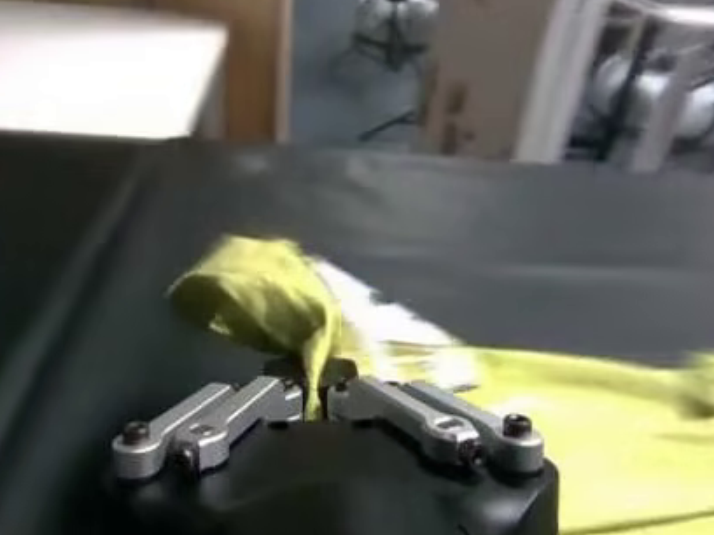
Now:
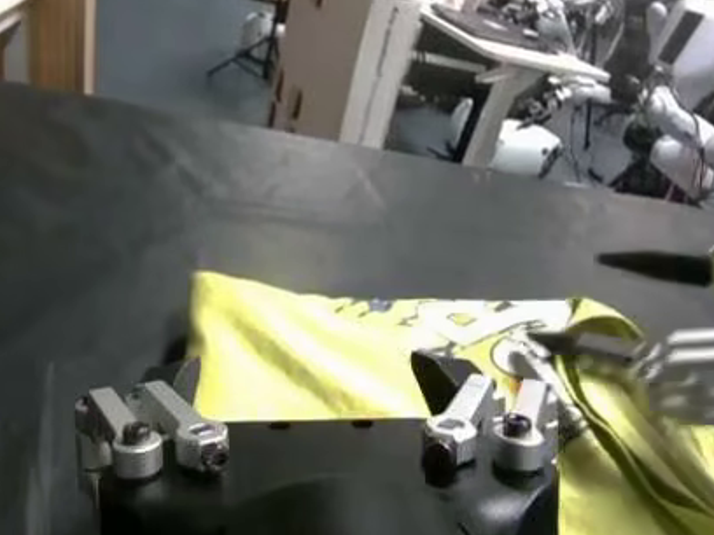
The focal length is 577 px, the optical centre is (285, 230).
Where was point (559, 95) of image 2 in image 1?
out of view
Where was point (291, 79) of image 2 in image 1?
[449, 75]
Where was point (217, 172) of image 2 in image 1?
[517, 225]
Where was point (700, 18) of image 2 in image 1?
out of view
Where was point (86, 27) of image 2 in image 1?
[281, 60]
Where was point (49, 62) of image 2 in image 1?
[242, 95]
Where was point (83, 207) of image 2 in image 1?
[430, 282]
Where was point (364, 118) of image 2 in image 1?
[547, 111]
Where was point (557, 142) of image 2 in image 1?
out of view
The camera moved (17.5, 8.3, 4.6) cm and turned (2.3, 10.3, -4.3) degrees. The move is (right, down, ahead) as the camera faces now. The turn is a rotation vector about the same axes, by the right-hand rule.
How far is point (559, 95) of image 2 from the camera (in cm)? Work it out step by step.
Same point in image 1: out of view, so can't triangulate
Depth ≈ 216.9 cm
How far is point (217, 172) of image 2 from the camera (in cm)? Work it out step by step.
Same point in image 1: (517, 225)
Lens distortion: small
Without the rotation = (517, 225) rotated by (-2.3, -10.3, 4.3) degrees = (403, 261)
Shift in x = 403 - 217 = 186 px
Pixels from centre = 403 - 285 = 118 px
Depth = (focal length × move right - pixels from centre × move ahead) / shift = (577 × 17.5 - 118 × 4.6) / 186 = (10097.5 - 542.8) / 186 = 9554.7 / 186 = 51.4 cm
